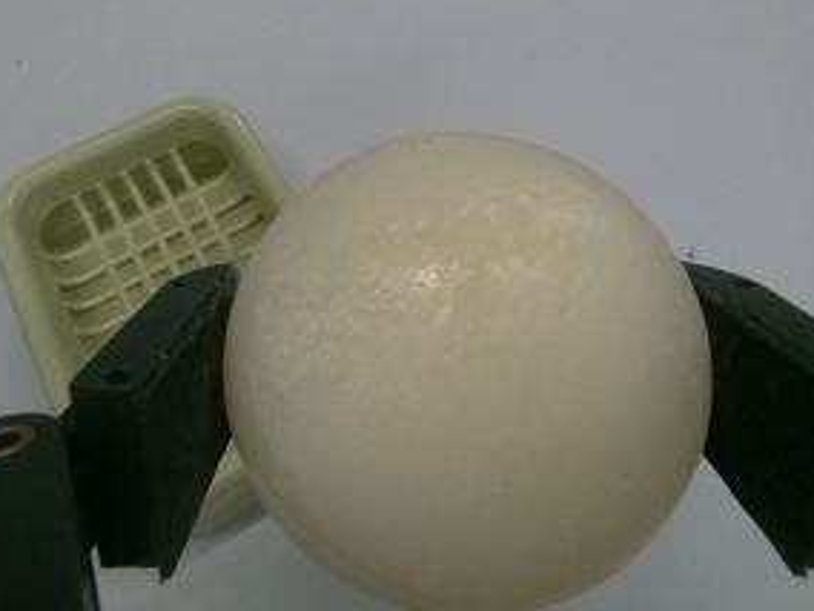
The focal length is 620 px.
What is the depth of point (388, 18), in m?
0.266
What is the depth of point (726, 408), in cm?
8.4
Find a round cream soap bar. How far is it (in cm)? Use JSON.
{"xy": [468, 377], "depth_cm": 7.2}
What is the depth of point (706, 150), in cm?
23.2
